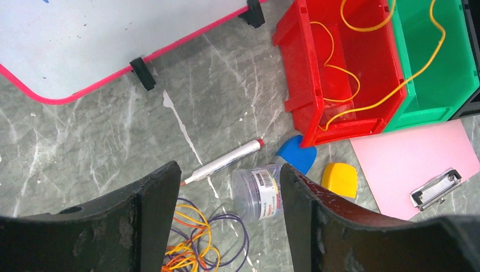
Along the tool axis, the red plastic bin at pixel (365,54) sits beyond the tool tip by 8.1 inches.
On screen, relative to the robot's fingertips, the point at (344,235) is lower.
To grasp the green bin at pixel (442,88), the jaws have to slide right.
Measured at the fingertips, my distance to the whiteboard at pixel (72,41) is 7.3 inches.
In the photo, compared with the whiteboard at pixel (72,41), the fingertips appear lower.
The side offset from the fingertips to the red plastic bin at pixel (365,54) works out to 6.7 inches right.
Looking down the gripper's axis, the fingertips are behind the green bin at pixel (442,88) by 7.7 inches.
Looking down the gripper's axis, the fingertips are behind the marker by 3.8 inches.
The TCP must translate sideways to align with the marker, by 0.6 inches right.
